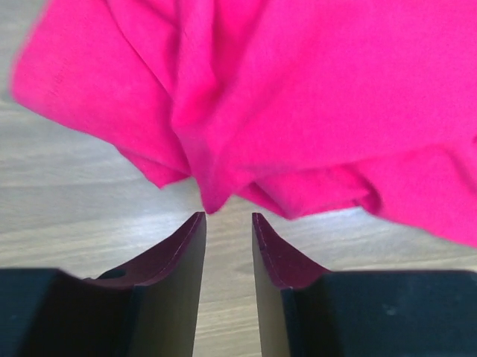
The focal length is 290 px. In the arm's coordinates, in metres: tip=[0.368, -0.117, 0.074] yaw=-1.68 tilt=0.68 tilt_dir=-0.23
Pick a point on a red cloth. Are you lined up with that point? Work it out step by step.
Red cloth: pixel (302, 108)
Going straight down, the gripper lands at: (225, 204)
Error right in the image ≈ 0.045 m
Error up in the image ≈ 0.056 m
Image right, in the arm's axes = (cos(yaw), sin(yaw)) = (cos(-1.68), sin(-1.68)) = (-0.109, -0.994)
Image up, in the arm's axes = (-sin(yaw), cos(yaw)) = (0.994, -0.109)
Move = error right × image right + error up × image up = 0.045 × (-0.109, -0.994) + 0.056 × (0.994, -0.109) = (0.051, -0.051) m
Goal = tip + move = (0.368, -0.117) + (0.051, -0.051) = (0.419, -0.168) m
Length of the move = √(0.051² + (-0.051)²) = 0.072 m
Lined up (within 0.02 m)? 0.072 ≥ 0.02, so no
